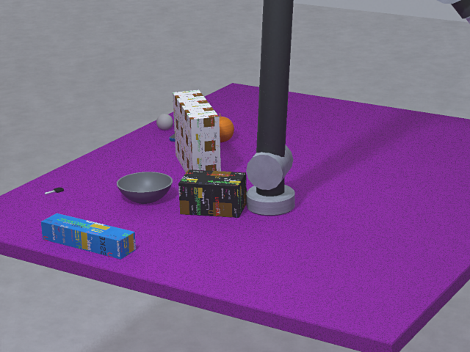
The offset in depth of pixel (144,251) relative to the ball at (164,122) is -0.63m.
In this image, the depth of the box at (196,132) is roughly 2.50m.
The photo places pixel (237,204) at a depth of 2.37m.
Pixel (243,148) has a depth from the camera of 2.76m.
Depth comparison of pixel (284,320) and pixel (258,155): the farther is pixel (258,155).
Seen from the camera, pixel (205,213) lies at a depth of 2.39m.
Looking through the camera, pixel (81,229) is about 2.25m away.
